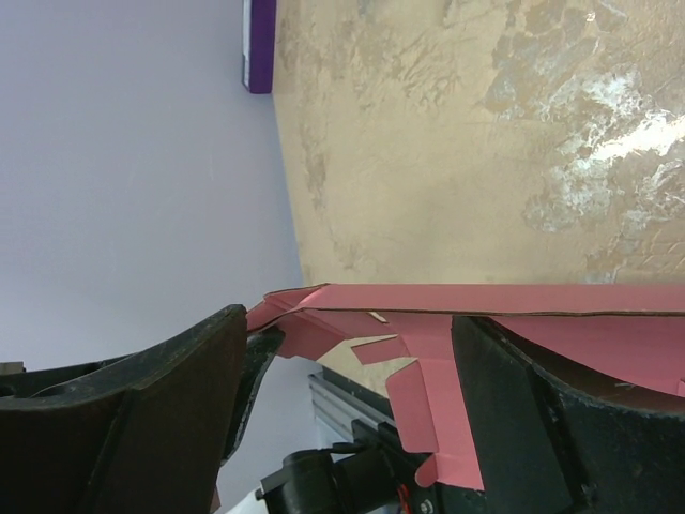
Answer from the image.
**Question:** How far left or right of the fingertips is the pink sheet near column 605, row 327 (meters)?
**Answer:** right 0.110 m

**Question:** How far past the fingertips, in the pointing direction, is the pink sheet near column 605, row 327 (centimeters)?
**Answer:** approx. 1.2 cm

